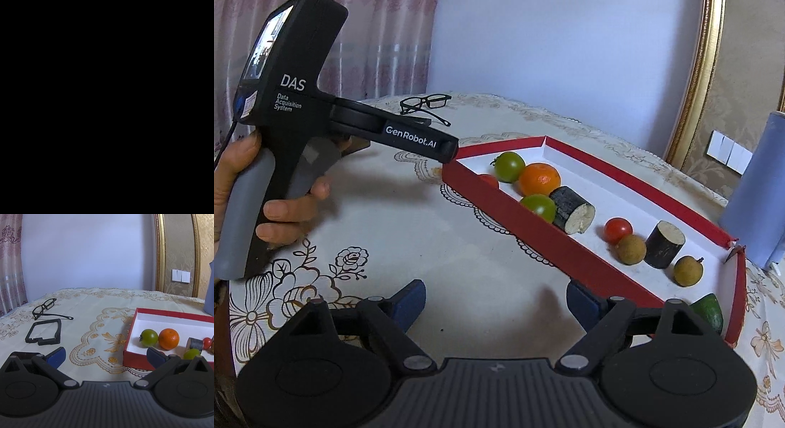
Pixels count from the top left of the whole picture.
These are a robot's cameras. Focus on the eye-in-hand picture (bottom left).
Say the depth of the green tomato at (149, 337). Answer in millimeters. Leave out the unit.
218
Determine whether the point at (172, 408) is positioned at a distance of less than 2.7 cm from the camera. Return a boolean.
false
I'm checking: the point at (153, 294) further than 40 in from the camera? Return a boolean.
false
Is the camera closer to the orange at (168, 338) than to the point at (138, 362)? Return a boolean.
false
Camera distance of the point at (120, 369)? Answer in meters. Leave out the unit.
0.186
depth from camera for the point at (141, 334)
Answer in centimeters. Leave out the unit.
22.8
